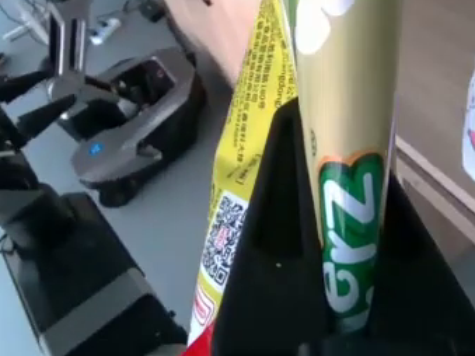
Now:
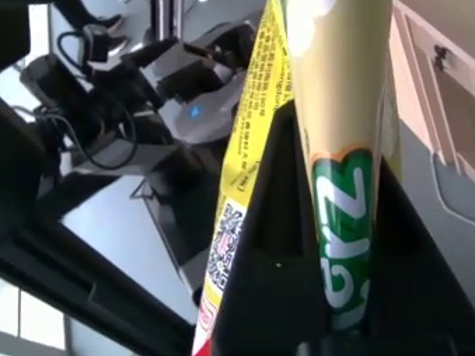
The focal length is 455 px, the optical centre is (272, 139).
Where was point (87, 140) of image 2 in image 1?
out of view
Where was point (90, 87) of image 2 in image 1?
out of view
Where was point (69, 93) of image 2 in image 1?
out of view
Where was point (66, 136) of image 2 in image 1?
out of view
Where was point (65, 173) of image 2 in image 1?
out of view
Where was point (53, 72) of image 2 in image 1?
out of view
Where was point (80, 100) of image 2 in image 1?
out of view
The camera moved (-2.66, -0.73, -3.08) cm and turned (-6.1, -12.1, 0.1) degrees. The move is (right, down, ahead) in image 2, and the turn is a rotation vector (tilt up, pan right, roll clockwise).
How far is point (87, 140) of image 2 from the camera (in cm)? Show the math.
Same point in image 1: out of view, so can't triangulate
Depth by eye ≈ 59.5 cm
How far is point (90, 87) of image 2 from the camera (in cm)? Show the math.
Same point in image 1: out of view, so can't triangulate
Depth by eye ≈ 60.0 cm
